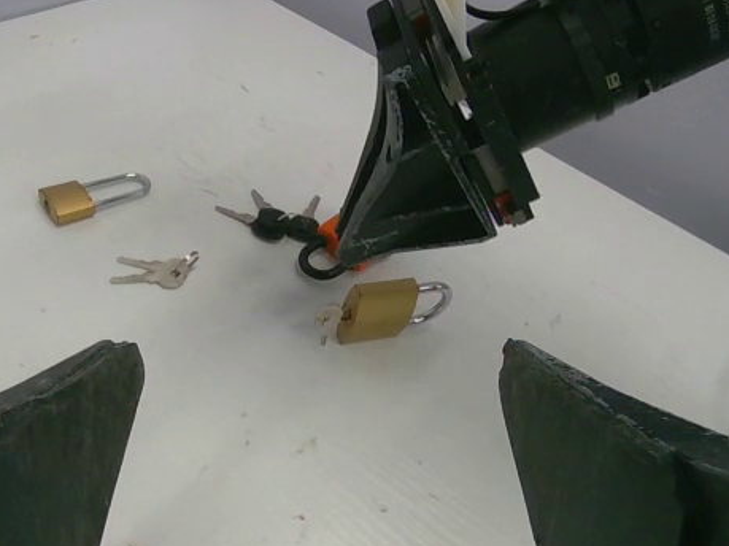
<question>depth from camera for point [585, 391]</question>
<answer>That's 10.9 centimeters.</answer>
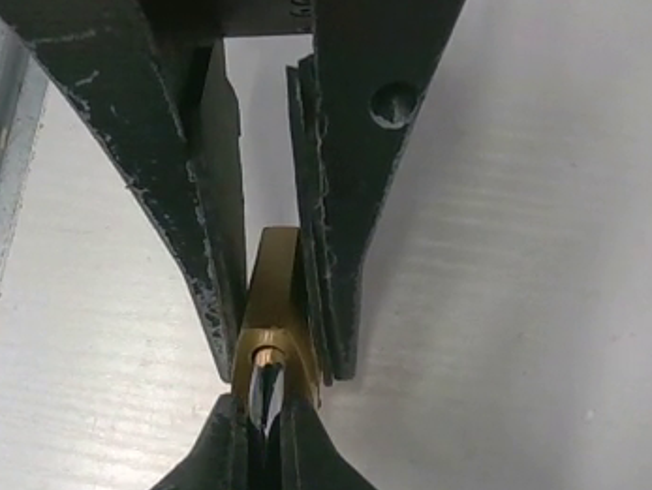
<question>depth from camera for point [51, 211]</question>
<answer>That's 21.3 centimeters.</answer>
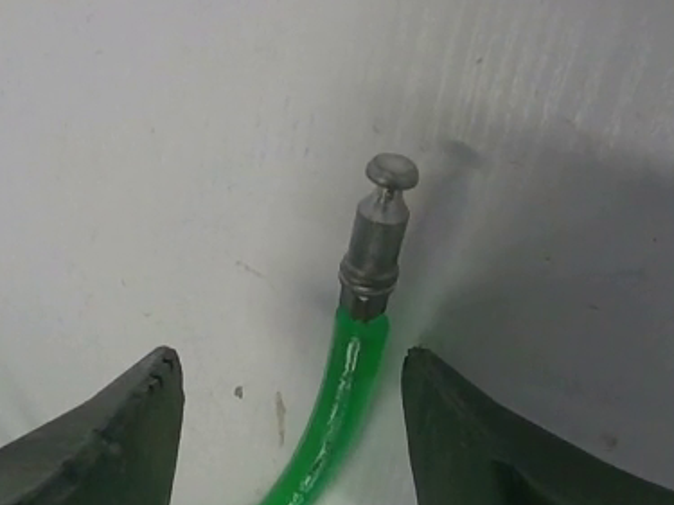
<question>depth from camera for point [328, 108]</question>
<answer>That's 15.9 centimeters.</answer>
